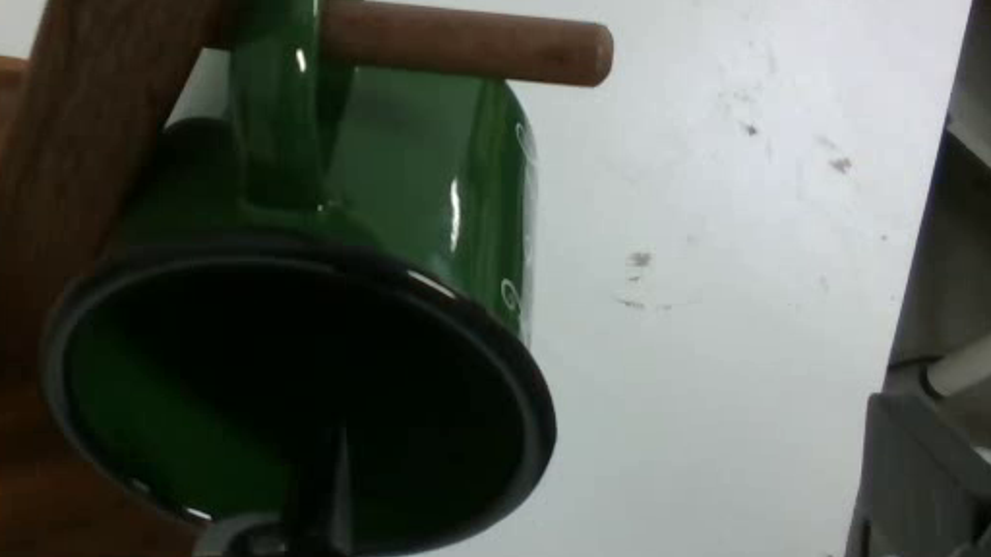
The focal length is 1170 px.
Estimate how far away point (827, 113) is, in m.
0.492
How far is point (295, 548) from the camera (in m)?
0.134
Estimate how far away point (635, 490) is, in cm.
35.9
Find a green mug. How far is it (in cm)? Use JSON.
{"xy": [316, 265], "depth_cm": 18.2}
